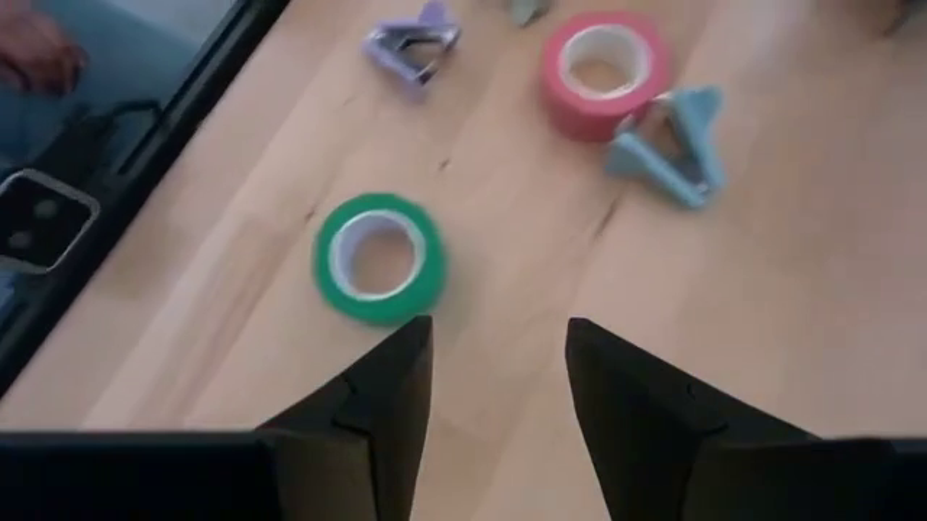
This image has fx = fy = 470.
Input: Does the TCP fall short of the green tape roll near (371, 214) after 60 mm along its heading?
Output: Yes
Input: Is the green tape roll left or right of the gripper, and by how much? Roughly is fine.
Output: 53 mm to the left
